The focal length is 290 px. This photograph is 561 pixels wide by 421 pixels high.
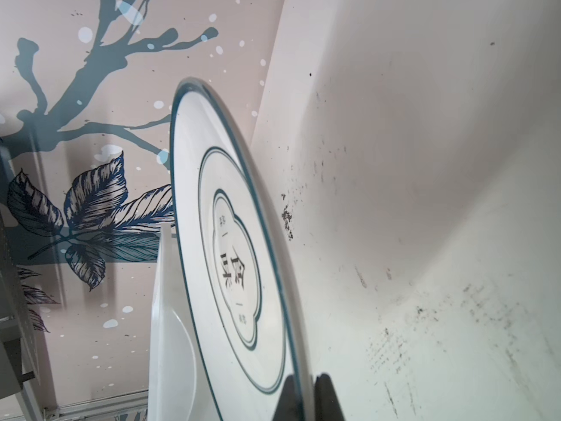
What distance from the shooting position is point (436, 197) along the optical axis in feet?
0.573

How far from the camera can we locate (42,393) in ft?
2.697

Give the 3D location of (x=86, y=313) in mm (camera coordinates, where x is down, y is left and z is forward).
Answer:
(225, 447, 712)

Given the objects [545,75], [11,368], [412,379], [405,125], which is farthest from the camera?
[11,368]

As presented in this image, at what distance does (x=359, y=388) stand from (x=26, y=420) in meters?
1.000

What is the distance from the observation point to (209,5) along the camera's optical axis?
429mm

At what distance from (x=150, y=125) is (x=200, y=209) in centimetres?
38.1

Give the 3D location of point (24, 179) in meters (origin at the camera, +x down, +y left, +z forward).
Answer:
(-0.046, 0.407, 0.509)

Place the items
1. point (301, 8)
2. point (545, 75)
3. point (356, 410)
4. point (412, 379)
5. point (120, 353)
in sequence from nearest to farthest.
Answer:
point (545, 75)
point (412, 379)
point (356, 410)
point (301, 8)
point (120, 353)

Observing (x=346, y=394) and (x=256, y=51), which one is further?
(x=256, y=51)

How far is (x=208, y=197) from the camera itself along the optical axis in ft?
0.569

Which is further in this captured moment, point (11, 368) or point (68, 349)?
point (68, 349)

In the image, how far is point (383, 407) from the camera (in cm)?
20.3

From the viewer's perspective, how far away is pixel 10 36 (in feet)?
1.325

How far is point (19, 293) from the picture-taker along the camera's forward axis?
1.744 ft

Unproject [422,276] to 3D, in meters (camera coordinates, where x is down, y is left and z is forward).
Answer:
(0.040, -0.093, 0.180)

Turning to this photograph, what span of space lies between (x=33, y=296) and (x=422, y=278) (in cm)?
76.9

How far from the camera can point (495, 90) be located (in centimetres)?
14.6

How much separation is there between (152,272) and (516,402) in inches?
27.58

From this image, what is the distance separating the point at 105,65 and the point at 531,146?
50.9 centimetres

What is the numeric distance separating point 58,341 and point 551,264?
3.085ft

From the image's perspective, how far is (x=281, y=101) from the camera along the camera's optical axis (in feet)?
1.381

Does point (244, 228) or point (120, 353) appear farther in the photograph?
point (120, 353)
